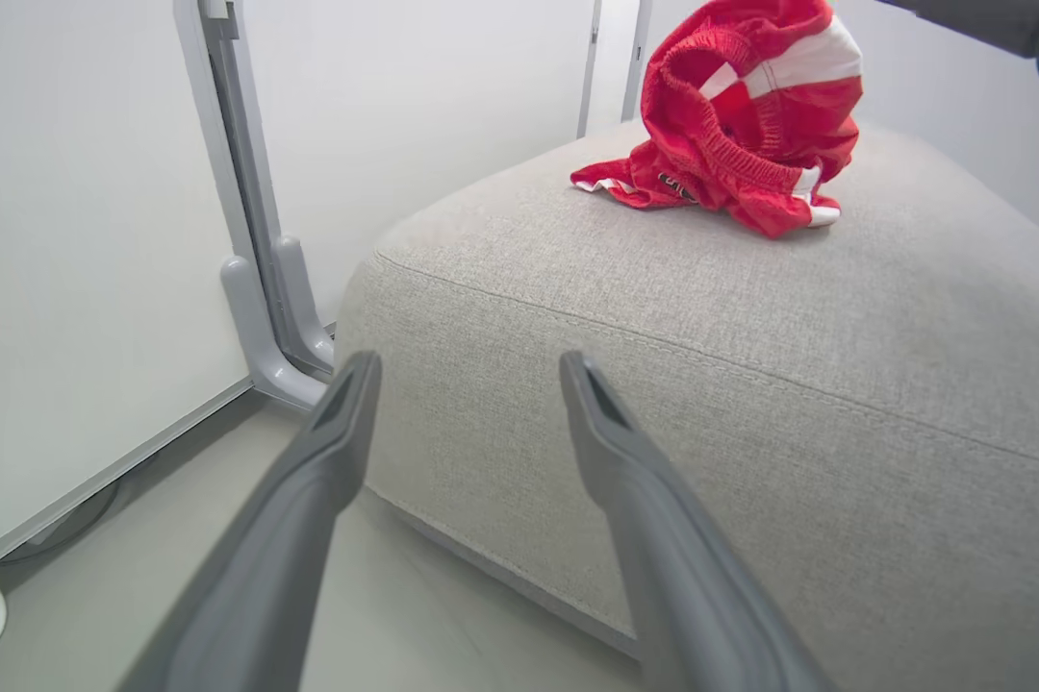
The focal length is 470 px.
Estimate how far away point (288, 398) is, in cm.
61.9
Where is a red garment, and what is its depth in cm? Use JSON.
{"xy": [751, 133], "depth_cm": 30.7}
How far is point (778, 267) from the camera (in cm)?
27.3
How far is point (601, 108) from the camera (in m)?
1.427
